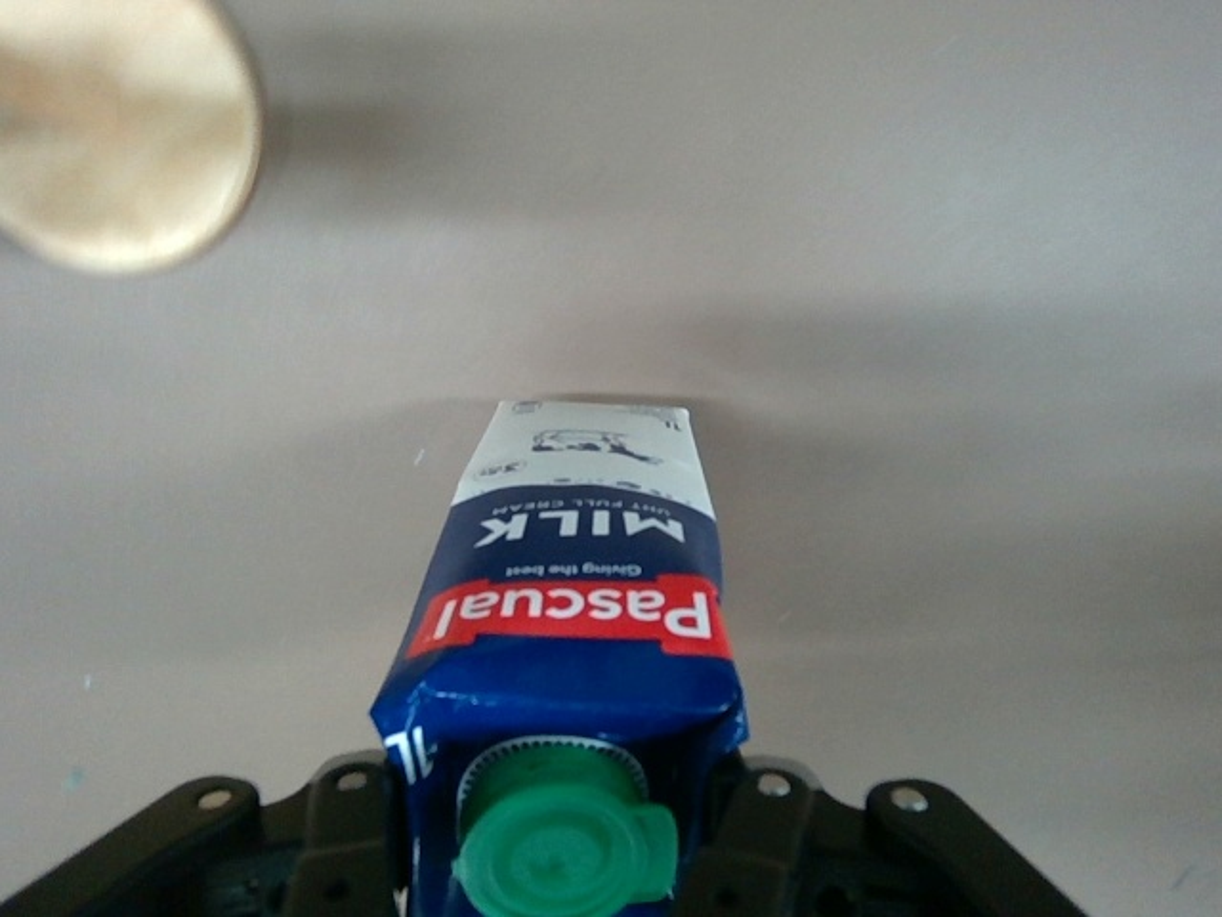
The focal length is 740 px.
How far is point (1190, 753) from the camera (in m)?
0.42
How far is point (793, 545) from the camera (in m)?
0.37
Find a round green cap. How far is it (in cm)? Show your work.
Position in the image: (562, 831)
Opposite edges: (461, 831), (676, 831)
Size in pixels = 676 - 461 = 215 px
Physical size: about 3.4 cm
Distance from the camera = focal length * physical size / size in pixels = 740 * 3.4 / 215 = 11.7 cm
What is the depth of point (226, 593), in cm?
36.0
